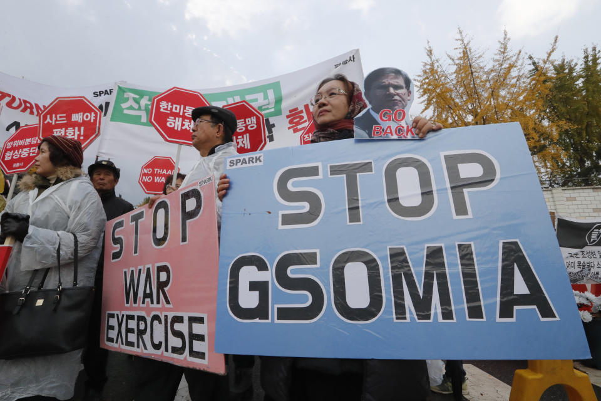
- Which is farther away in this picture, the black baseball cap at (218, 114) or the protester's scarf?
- The black baseball cap.
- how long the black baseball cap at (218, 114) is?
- 0.23 metres.
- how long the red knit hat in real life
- 0.21 metres.
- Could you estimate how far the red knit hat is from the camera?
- 1.74 metres.
